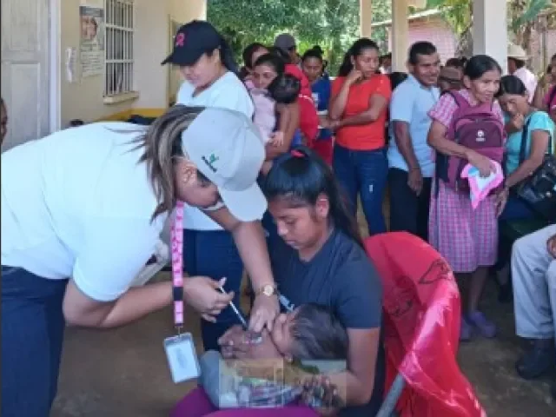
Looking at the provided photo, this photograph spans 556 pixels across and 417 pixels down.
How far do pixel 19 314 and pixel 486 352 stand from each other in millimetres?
2550

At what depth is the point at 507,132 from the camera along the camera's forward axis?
4.29 metres

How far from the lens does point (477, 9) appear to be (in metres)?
5.84

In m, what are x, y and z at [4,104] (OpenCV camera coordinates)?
(-1.41, -0.54, 4.05)

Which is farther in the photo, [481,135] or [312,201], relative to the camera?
[481,135]

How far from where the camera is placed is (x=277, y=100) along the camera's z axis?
4.10 meters

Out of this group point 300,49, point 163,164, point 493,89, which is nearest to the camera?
point 163,164

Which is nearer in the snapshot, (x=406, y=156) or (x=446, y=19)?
(x=406, y=156)

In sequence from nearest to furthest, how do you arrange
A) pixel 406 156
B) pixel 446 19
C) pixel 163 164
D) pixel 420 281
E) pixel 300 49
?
pixel 163 164 → pixel 420 281 → pixel 406 156 → pixel 446 19 → pixel 300 49

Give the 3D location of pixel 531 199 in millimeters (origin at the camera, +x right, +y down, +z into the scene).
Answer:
(1329, -48, 4122)

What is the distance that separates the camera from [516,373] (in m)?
3.57

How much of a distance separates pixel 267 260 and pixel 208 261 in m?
0.54

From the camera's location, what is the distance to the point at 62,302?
1.98 m

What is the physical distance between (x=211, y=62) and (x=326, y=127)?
7.53ft

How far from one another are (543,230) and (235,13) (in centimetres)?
1743

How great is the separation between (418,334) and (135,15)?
6923 millimetres

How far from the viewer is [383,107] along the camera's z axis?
467 centimetres

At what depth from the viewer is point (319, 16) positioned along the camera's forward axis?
21.8 m

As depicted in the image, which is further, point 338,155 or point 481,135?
point 338,155

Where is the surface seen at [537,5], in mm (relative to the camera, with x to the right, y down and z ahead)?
(3629, -2839, 10992)

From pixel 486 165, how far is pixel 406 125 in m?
0.80

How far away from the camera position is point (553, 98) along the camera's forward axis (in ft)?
18.6

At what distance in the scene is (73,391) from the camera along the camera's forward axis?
3.38 m
